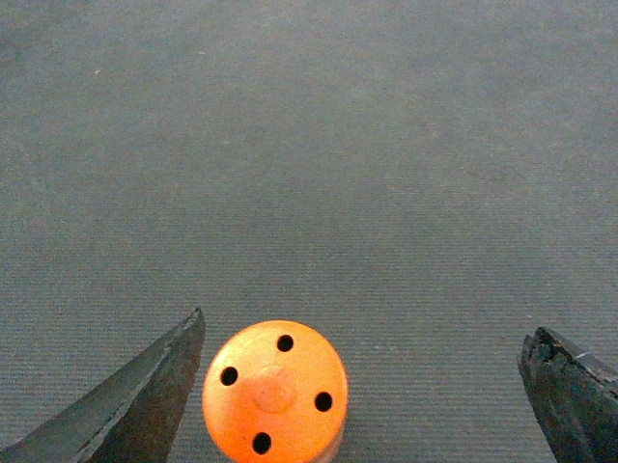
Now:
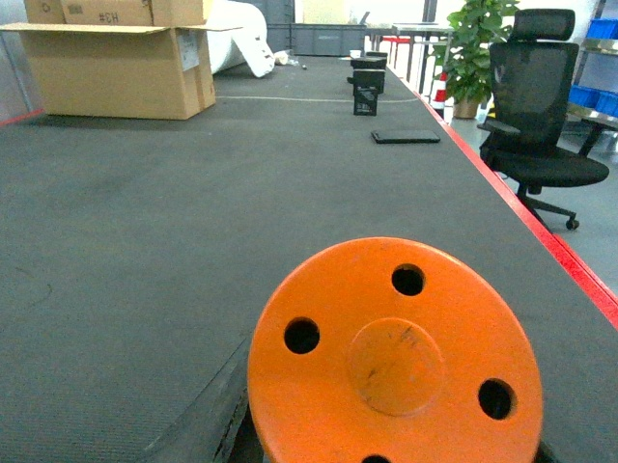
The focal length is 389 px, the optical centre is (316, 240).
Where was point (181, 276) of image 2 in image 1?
[168, 262]
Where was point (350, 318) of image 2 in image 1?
moved
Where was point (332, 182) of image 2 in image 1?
[404, 23]
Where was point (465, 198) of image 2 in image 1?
out of view
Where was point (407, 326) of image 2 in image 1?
moved
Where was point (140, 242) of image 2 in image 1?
[83, 178]
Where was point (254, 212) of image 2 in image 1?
[282, 95]
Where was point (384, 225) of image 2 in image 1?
[526, 110]
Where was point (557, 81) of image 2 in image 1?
out of view
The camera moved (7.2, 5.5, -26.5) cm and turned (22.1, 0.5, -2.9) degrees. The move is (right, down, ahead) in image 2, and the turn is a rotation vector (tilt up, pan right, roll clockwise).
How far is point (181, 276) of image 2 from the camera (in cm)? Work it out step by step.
Same point in image 1: (168, 262)
Lens distortion: small
Without the rotation = (168, 262) rotated by (-22.1, -0.5, 2.9) degrees = (144, 416)
Parallax in y = 416 - 276 = 140 px
Pixels from centre = 416 - 240 = 176 px
Depth = (focal length · move down - pixels from centre · move ahead) / parallax = (389 · 5.5 - 176 · (-26.5)) / 140 = (2139.5 - (-4664)) / 140 = 6803.5 / 140 = 48.6 cm
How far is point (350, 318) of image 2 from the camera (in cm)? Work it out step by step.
Same point in image 1: it moved, so can't triangulate
Depth by eye ≈ 6.9 cm
